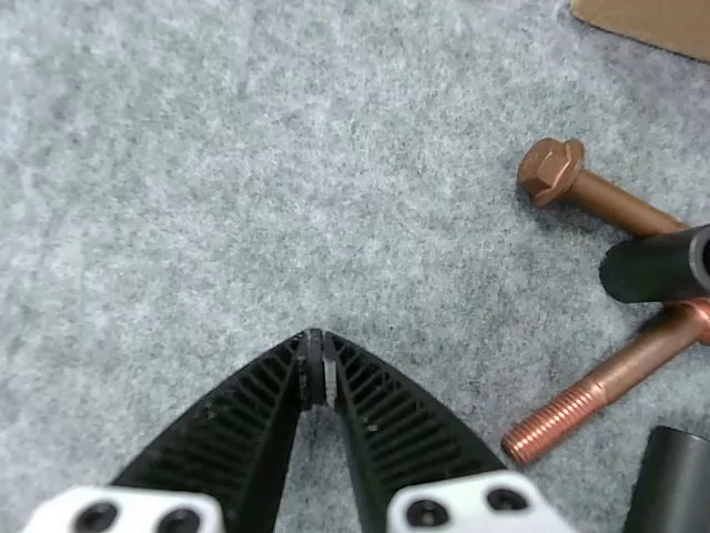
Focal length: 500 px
The range from the camera to pixel column 121, row 159 is 134 mm.
The depth of pixel column 475, row 242 is 140 mm.
From the viewpoint of this photo, pixel column 199, row 340 is 131 mm away.
A straight line from pixel column 121, row 159 to pixel column 475, row 242 would be 99 mm long.
The straight-line distance between pixel column 199, row 340 and pixel column 395, row 41 is 99 mm.
Seen from the camera, pixel column 401, row 57 lies at a depth of 144 mm.
